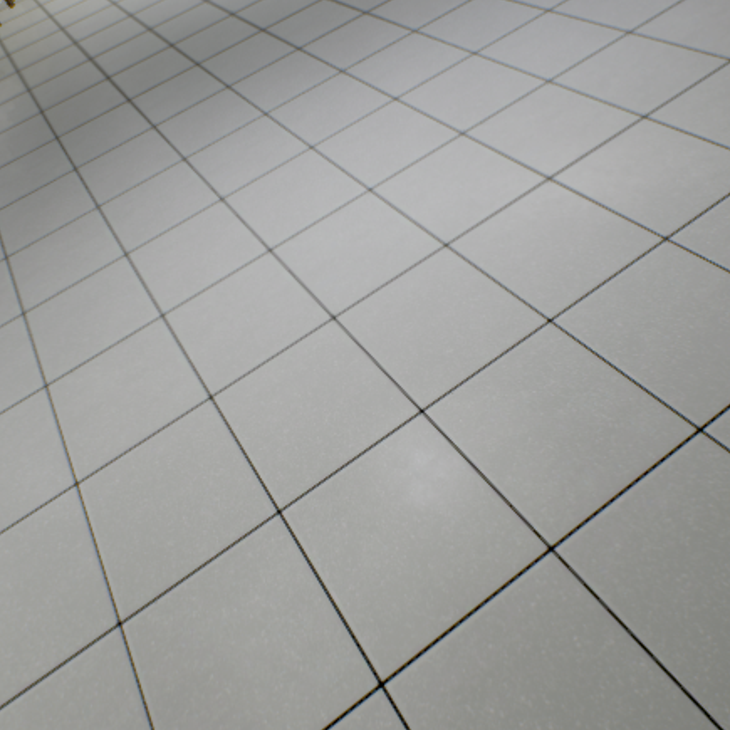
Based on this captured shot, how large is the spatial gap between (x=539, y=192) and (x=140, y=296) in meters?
1.63

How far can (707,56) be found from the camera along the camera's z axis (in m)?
2.35

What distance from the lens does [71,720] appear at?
4.18 feet

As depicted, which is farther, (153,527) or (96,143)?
(96,143)

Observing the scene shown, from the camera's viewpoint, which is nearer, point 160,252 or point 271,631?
point 271,631

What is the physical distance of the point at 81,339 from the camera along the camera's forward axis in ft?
6.82

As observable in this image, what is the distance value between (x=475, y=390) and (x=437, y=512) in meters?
0.39

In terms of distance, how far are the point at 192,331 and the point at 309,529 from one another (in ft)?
3.05

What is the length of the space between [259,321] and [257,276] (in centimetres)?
24

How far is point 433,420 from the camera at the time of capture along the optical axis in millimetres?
1570

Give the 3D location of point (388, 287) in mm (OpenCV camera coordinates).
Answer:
(79, -276, 1918)

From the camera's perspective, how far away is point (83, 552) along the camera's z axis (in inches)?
60.3

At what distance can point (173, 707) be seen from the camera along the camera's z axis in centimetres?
125

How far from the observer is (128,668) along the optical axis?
1320 mm

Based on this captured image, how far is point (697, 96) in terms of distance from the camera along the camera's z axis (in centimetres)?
220

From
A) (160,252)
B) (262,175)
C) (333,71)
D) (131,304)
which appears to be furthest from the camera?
(333,71)

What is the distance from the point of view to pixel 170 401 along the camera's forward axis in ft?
5.92

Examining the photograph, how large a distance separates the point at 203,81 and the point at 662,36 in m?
2.47

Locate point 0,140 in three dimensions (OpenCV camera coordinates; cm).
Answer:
(-238, -147, 338)

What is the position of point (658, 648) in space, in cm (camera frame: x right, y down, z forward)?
(61, 59, 116)

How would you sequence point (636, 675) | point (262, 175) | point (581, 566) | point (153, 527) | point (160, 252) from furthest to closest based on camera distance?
1. point (262, 175)
2. point (160, 252)
3. point (153, 527)
4. point (581, 566)
5. point (636, 675)

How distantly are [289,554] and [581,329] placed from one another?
1075mm
